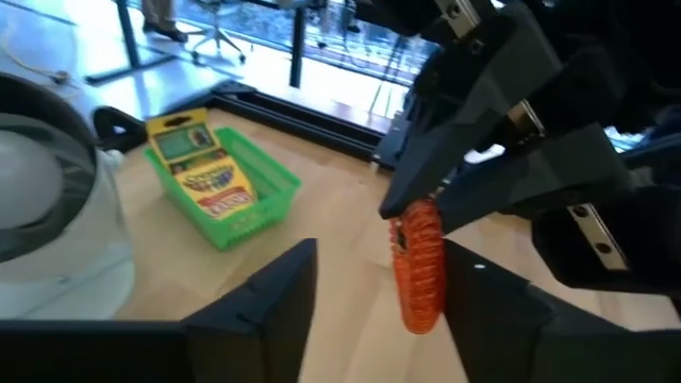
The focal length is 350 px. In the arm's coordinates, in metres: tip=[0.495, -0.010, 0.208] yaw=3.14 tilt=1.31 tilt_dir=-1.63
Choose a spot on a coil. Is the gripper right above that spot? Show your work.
Coil: at (414, 211)
Spot straight below the gripper: below the picture
Offset right in the picture ≈ 0.009 m
Offset up in the picture ≈ 0.006 m
Picture right, in the arm's axes = (cos(yaw), sin(yaw)) = (cos(3.14), sin(3.14)) = (-1.000, 0.002)
Picture up, in the arm's axes = (-sin(yaw), cos(yaw)) = (-0.002, -1.000)
Move = offset right · picture right + offset up · picture up = 0.009 · (-1.000, 0.002) + 0.006 · (-0.002, -1.000) = (-0.009, -0.006) m
New position = tip + move = (0.495, -0.010) + (-0.009, -0.006) = (0.486, -0.016) m
Distance to move = √((-0.009)² + (-0.006)²) = 0.011 m
Lined up (within 0.02 m)? 0.011 < 0.02, so yes
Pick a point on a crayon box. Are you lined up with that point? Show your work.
Crayon box: at (213, 182)
Spot straight below the gripper: below the picture
Offset right in the picture ≈ -0.130 m
Offset up in the picture ≈ 0.249 m
Picture right, in the arm's axes = (cos(yaw), sin(yaw)) = (cos(3.14), sin(3.14)) = (-1.000, 0.002)
Picture up, in the arm's axes = (-sin(yaw), cos(yaw)) = (-0.002, -1.000)
Move = offset right · picture right + offset up · picture up = -0.130 · (-1.000, 0.002) + 0.249 · (-0.002, -1.000) = (0.130, -0.249) m
New position = tip + move = (0.495, -0.010) + (0.130, -0.249) = (0.625, -0.259) m
Distance to move = √(0.130² + (-0.249)²) = 0.281 m
Lined up (within 0.02 m)? 0.281 ≥ 0.02, so no
